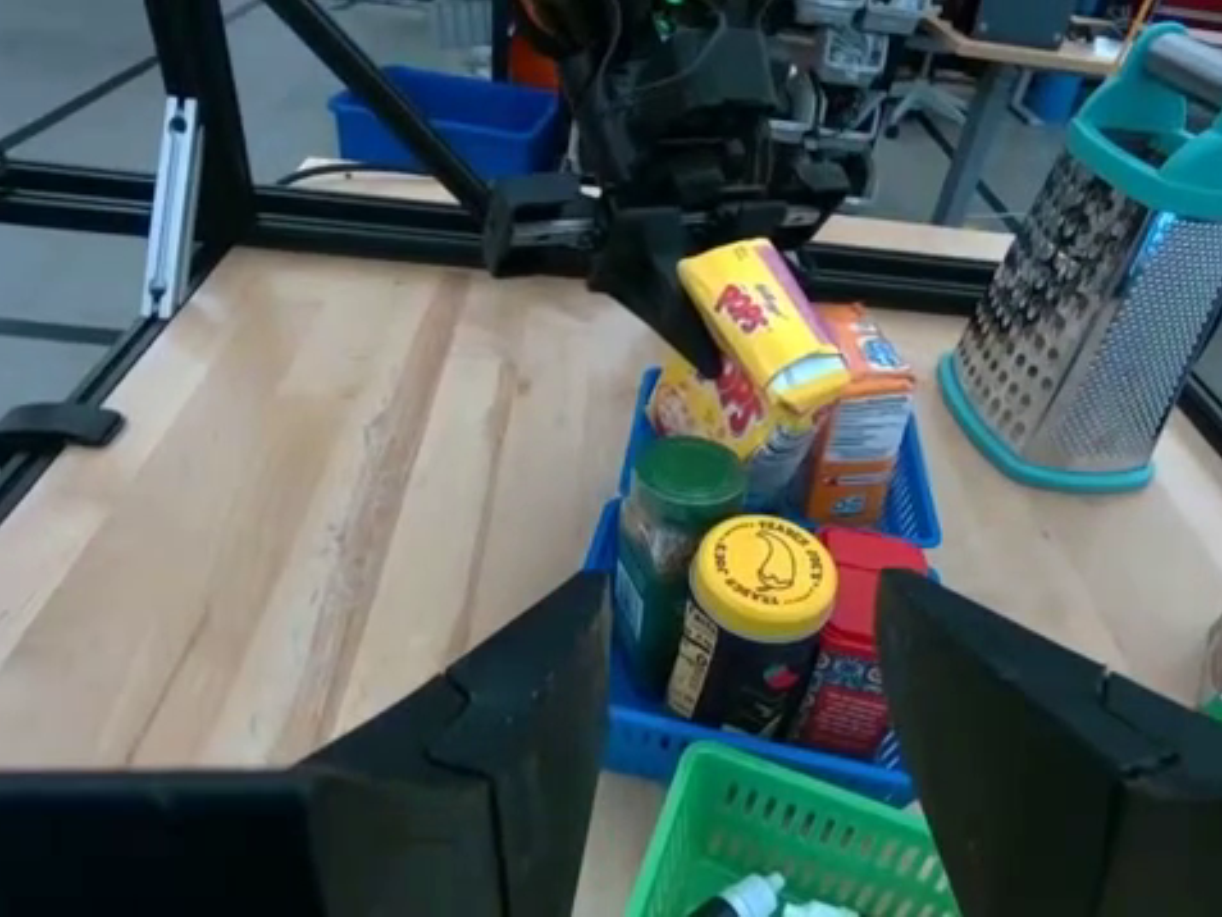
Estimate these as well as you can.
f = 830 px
Operator: Edge to edge, how wide is the perforated metal grater? No need to be exact.
Robot: 5 in.
Operator: Could you estimate how far the red can is from the camera? No need to be exact.
Robot: 13 in.
